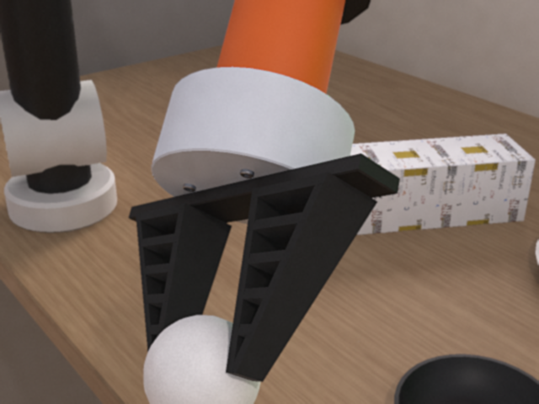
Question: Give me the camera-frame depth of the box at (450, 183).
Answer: around 730 millimetres

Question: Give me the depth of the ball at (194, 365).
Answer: around 230 millimetres

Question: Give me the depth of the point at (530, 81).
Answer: around 1057 millimetres

